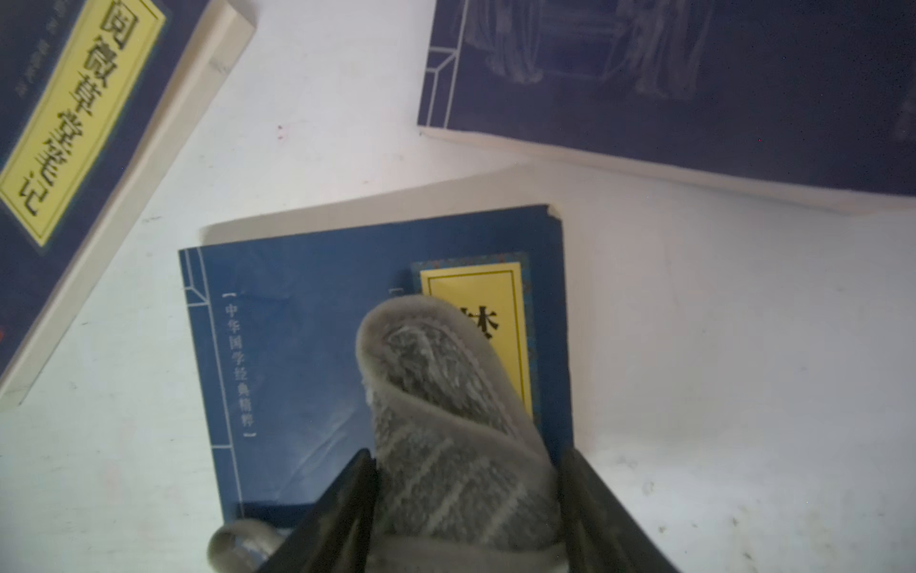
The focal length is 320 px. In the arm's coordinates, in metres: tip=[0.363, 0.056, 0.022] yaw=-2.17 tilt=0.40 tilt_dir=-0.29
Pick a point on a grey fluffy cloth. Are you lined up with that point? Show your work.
Grey fluffy cloth: at (463, 400)
Where the gripper would land: (459, 468)
Gap right in the image ≈ 0.002 m
Gap up in the image ≈ 0.021 m
Image right, in the arm's axes = (cos(yaw), sin(yaw)) = (cos(-2.17), sin(-2.17)) = (-0.564, -0.826)
Image up, in the arm's axes = (-sin(yaw), cos(yaw)) = (0.826, -0.564)
Move = gap right × image right + gap up × image up = 0.002 × (-0.564, -0.826) + 0.021 × (0.826, -0.564) = (0.016, -0.013) m
New position = tip + move = (0.363, 0.056) + (0.016, -0.013) = (0.379, 0.043) m
Distance to move = √(0.016² + (-0.013)²) = 0.021 m
Lined up (within 0.02 m)? 0.021 ≥ 0.02, so no
